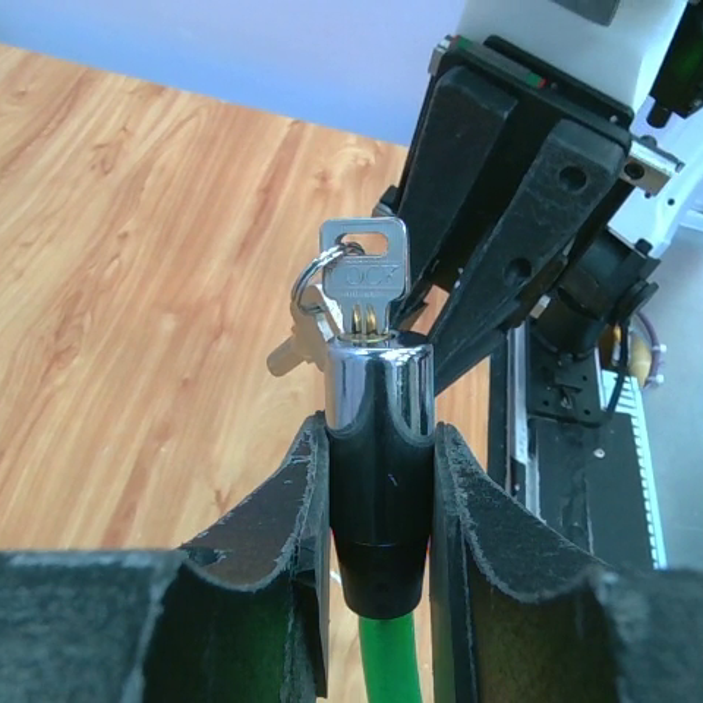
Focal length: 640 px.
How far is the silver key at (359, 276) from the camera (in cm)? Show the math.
Actual span ≈ 1.7 cm
Edges: (324, 278), (409, 274)
Span in pixels = √((409 - 324)² + (278 - 274)²) = 85 px
Distance from the camera = focal length × actual span / span in pixels = 640 × 1.7 / 85 = 12.8 cm
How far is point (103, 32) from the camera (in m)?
0.763
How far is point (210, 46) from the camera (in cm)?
75.6
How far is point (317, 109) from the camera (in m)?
0.796
